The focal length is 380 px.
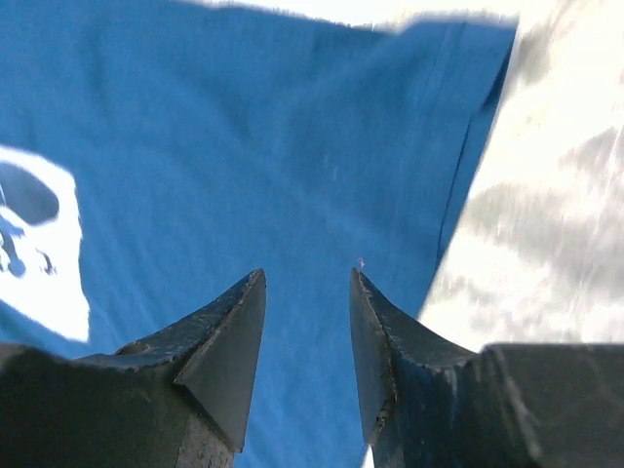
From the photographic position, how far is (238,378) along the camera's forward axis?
0.103m

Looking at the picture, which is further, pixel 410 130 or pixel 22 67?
pixel 22 67

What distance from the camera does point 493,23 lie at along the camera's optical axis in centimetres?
16.3

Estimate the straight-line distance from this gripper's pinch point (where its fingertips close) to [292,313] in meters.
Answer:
0.117

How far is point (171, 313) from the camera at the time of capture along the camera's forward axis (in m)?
0.303

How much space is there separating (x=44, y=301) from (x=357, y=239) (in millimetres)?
323

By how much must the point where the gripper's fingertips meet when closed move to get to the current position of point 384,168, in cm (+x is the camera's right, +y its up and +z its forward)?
(4.0, 5.2, 5.3)

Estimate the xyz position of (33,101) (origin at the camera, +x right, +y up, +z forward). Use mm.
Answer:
(-206, 94, 273)

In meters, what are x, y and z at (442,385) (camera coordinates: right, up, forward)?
(0.014, -0.018, 0.045)

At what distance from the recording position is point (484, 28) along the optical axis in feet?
0.542

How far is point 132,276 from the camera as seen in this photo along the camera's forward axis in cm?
30.4

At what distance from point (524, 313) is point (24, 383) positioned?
22.0 centimetres

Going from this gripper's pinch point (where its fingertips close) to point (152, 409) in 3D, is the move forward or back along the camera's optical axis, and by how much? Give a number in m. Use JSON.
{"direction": "back", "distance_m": 0.095}

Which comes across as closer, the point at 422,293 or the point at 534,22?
the point at 534,22

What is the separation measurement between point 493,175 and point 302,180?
0.332ft

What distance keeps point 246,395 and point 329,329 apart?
0.142 m

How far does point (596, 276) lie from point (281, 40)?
0.197 meters

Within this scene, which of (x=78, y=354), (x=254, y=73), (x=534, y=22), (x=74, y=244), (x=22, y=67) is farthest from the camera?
(x=78, y=354)

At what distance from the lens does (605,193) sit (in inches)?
6.75

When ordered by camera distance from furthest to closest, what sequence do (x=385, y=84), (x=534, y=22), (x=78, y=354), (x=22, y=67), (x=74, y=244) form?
1. (x=78, y=354)
2. (x=74, y=244)
3. (x=22, y=67)
4. (x=385, y=84)
5. (x=534, y=22)

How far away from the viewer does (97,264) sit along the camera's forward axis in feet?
1.030

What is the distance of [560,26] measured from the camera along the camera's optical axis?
0.156 m

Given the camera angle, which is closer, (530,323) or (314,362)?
(530,323)

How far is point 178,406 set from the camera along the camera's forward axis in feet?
0.204

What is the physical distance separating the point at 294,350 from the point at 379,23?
0.209m

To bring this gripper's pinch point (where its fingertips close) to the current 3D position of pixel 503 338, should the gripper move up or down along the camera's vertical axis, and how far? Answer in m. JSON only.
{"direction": "down", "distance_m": 0.042}

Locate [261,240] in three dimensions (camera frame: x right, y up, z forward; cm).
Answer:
(-3.7, -0.5, 24.7)
